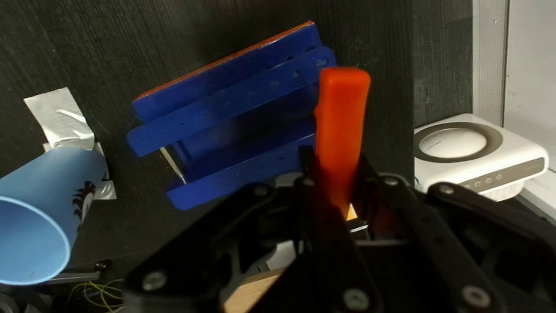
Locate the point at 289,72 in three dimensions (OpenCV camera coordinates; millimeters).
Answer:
(7, -68, 253)

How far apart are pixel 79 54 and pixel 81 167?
10.8 cm

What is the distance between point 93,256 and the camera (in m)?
0.42

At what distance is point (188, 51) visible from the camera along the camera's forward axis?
311 millimetres

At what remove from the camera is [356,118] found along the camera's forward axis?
0.13 meters

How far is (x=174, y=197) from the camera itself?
0.950 ft

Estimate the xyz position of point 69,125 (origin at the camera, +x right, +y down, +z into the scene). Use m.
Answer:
(-0.218, -0.033, 0.332)

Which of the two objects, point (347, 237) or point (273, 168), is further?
point (273, 168)

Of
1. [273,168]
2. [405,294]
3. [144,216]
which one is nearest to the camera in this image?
[405,294]

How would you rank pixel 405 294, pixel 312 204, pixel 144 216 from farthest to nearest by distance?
pixel 144 216 → pixel 312 204 → pixel 405 294

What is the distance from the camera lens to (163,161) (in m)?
0.35

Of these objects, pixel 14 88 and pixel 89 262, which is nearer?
pixel 14 88

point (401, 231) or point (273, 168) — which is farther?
point (273, 168)

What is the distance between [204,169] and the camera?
0.962 ft

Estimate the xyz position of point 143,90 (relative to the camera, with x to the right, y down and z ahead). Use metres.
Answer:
(-0.139, -0.069, 0.323)

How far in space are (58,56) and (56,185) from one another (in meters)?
0.13

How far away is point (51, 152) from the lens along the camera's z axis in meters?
0.32

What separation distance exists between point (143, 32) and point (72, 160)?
0.461 ft

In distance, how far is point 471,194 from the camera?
0.12m

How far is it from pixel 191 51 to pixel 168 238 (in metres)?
0.23

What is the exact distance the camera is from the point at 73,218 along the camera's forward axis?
0.26 meters

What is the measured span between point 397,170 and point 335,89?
271 mm

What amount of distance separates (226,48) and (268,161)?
0.407 ft
